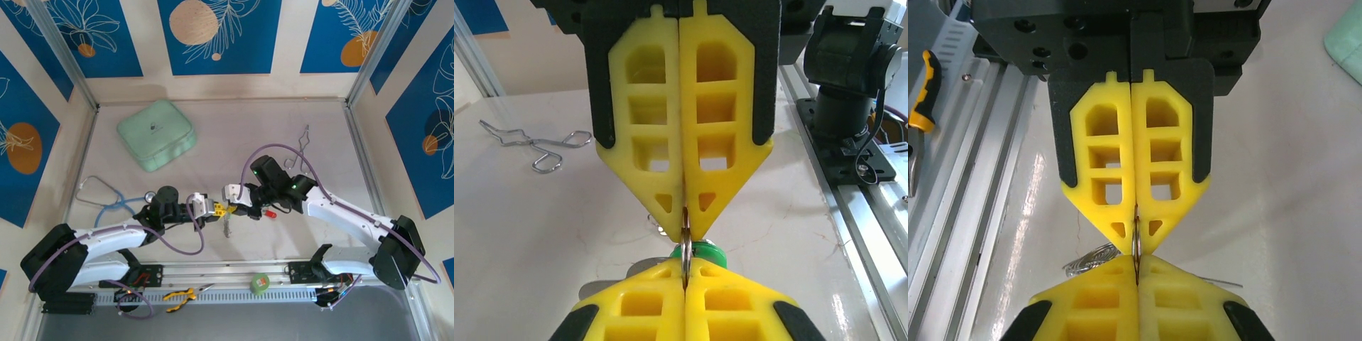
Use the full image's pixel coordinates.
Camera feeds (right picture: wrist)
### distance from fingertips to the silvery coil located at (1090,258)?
roughly 15.8 centimeters

